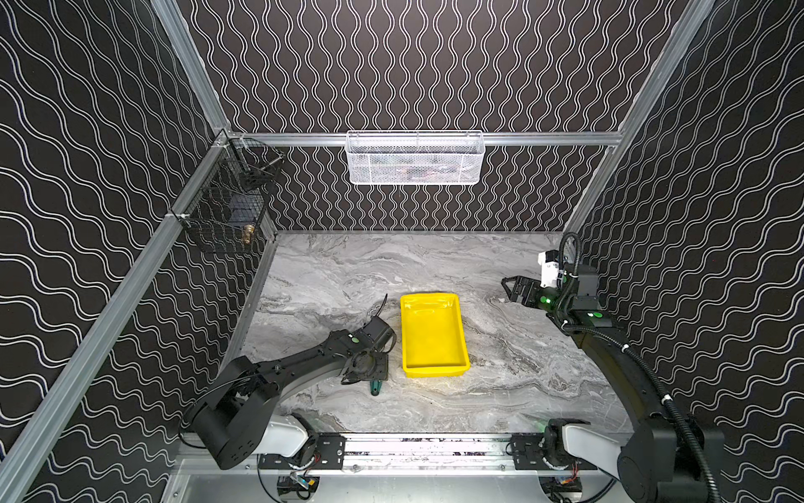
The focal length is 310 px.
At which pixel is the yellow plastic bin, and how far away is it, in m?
(433, 337), 0.935 m
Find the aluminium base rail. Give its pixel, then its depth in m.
(363, 453), 0.768 m
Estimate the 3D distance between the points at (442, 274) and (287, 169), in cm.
64.5
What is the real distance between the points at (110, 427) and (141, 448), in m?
0.10
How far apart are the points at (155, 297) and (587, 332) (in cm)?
89.2
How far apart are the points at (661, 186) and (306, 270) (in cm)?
108.8
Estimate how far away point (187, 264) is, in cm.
79.5
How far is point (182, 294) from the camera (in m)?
0.77
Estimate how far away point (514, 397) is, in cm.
85.1
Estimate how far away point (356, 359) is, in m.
0.62
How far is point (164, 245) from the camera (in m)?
0.67
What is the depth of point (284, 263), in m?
1.15
